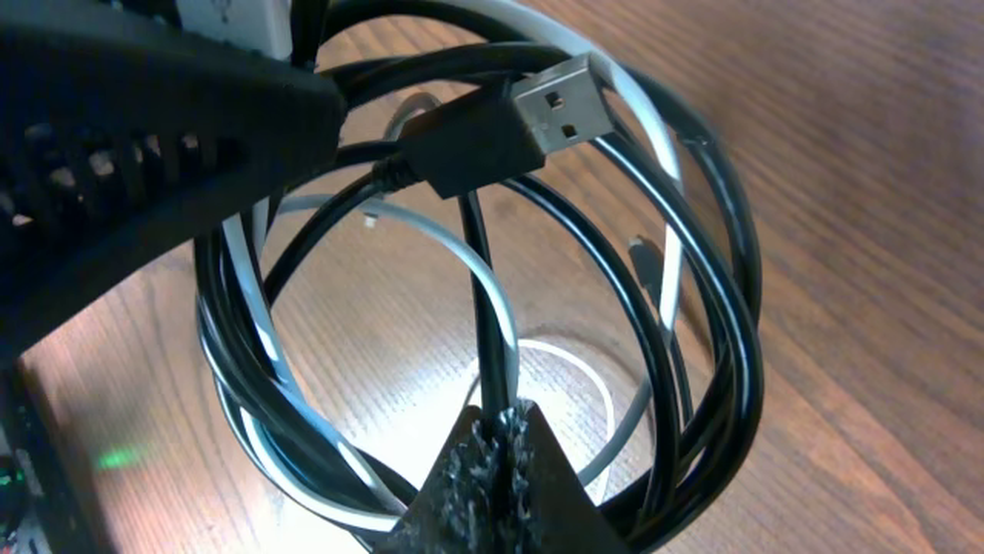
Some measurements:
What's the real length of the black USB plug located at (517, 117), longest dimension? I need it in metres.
Estimated 0.033 metres.
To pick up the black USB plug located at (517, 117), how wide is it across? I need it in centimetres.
The black USB plug located at (517, 117): about 1.5 centimetres.
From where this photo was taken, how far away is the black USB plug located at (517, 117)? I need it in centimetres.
Around 7.6 centimetres.
